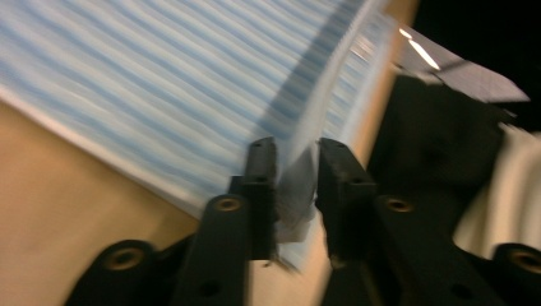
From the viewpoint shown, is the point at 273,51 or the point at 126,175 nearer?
the point at 126,175

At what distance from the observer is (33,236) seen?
12.0 cm

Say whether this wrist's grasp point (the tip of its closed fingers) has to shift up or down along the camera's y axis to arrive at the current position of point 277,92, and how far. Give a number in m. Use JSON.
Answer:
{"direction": "up", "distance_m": 0.050}

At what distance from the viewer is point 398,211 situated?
7.0 centimetres

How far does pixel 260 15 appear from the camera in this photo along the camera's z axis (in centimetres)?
22.2

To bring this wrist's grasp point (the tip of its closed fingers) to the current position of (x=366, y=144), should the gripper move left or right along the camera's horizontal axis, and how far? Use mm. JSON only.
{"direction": "right", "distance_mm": 58}

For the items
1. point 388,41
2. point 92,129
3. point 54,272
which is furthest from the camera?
point 388,41

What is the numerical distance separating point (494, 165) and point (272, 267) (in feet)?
0.739

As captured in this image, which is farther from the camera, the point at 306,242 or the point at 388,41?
the point at 388,41

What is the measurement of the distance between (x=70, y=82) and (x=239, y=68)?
100 mm

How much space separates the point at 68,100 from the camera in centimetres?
15.0

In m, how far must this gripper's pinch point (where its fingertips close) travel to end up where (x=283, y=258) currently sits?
0.057

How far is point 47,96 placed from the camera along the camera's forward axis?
0.486ft

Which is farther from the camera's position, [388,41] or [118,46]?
[388,41]

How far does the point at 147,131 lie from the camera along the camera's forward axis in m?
0.155

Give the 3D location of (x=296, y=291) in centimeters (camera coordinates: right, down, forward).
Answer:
(1.3, 7.0, 14.0)

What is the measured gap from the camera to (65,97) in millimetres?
150

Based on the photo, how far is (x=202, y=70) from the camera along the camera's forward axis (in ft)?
0.600

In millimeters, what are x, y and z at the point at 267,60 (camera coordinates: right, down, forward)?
(-2, -68, 203)

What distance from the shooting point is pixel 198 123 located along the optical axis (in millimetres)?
166

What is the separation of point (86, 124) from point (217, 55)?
0.093 metres

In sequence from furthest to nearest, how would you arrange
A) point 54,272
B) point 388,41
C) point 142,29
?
1. point 388,41
2. point 142,29
3. point 54,272

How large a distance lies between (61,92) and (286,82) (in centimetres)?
13.6

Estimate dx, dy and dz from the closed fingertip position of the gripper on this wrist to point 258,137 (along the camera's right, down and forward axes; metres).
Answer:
(-0.017, -0.018, 0.059)

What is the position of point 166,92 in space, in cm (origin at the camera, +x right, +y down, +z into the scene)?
(-6.4, -3.7, 16.9)

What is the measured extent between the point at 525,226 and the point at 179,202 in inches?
9.51
